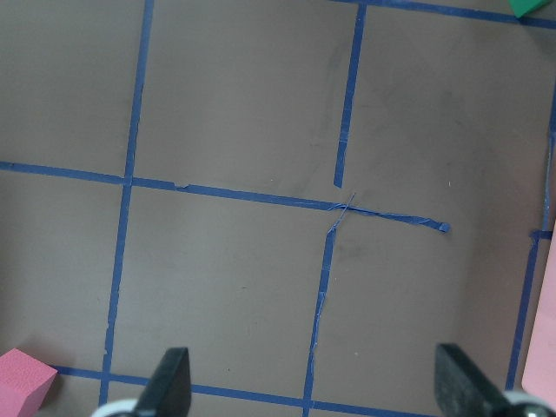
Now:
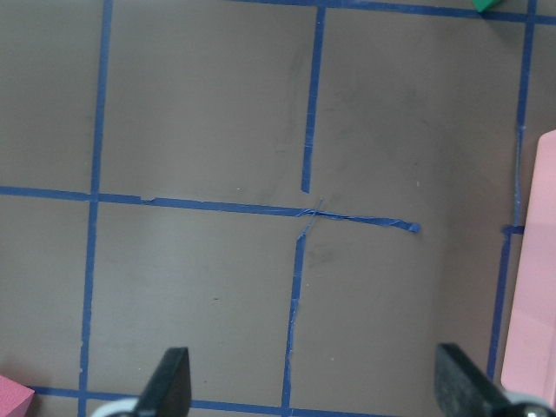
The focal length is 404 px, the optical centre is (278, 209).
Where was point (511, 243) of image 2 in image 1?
[538, 248]
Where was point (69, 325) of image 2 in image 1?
[96, 307]
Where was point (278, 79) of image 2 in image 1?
[317, 73]
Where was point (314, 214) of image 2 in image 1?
[345, 208]
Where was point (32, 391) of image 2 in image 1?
[55, 370]
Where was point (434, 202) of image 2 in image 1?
[465, 203]
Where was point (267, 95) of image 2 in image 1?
[305, 88]
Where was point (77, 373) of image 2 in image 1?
[102, 355]
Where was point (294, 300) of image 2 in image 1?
[321, 293]
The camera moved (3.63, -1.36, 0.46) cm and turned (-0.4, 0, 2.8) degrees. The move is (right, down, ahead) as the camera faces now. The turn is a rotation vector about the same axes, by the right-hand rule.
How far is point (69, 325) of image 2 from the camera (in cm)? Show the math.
Same point in image 1: (96, 307)
Lens distortion: small
Corrected for the turn = (96, 307) rotated by (0.4, 0, -2.8) degrees = (101, 313)
Disparity in x = 101 − 69 = 32 px
Pixels from centre = 101 − 278 = -177 px
Depth = (focal length × move right − pixels from centre × move ahead) ÷ disparity = (404 × 3.63 − (-177) × 0.46) ÷ 32 = (1466.52 − (-81.42)) ÷ 32 = 1547.94 ÷ 32 = 48.4 cm
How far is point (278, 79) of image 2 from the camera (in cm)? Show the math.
Same point in image 1: (317, 73)
Lens distortion: small
Corrected for the turn = (317, 73) rotated by (0.4, 0, -2.8) degrees = (310, 68)
Disparity in x = 310 − 278 = 32 px
Pixels from centre = 310 − 278 = 32 px
Depth = (focal length × move right − pixels from centre × move ahead) ÷ disparity = (404 × 3.63 − 32 × 0.46) ÷ 32 = (1466.52 − 14.72) ÷ 32 = 1451.8 ÷ 32 = 45.4 cm
